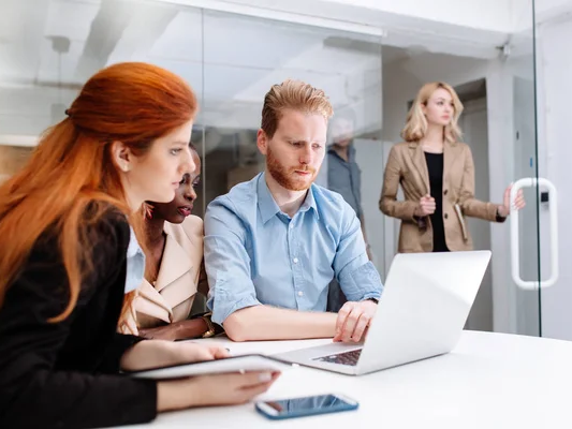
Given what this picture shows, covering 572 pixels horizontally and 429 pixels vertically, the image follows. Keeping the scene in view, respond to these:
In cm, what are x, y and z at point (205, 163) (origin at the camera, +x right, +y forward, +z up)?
(-39, 306, 25)

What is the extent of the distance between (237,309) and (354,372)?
22.6 inches

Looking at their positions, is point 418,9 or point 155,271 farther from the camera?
point 418,9

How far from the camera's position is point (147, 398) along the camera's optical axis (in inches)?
33.0

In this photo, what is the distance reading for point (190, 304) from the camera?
185cm

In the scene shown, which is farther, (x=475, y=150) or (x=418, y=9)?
(x=475, y=150)

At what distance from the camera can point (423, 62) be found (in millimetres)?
4031

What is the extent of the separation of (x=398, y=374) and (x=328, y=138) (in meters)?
2.46

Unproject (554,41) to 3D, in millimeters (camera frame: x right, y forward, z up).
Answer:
(1611, 3778, 1041)

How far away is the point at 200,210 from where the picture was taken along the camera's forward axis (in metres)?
3.01

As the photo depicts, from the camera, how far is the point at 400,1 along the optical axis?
135 inches

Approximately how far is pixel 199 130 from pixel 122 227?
2.18 m

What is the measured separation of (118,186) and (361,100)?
8.87 ft

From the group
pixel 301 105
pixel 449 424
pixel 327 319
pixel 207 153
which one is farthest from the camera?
pixel 207 153

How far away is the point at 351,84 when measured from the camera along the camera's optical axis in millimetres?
3569

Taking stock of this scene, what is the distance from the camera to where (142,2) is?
116 inches

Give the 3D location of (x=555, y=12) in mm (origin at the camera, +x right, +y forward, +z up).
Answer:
(1560, 3644, 1172)

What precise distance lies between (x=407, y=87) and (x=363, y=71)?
0.62m

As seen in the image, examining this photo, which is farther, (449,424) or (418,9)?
(418,9)

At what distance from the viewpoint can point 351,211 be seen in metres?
2.10

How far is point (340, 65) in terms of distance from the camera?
11.5ft

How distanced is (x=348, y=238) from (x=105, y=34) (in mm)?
1590

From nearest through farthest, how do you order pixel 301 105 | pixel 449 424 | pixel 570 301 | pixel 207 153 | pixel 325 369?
1. pixel 449 424
2. pixel 325 369
3. pixel 301 105
4. pixel 207 153
5. pixel 570 301
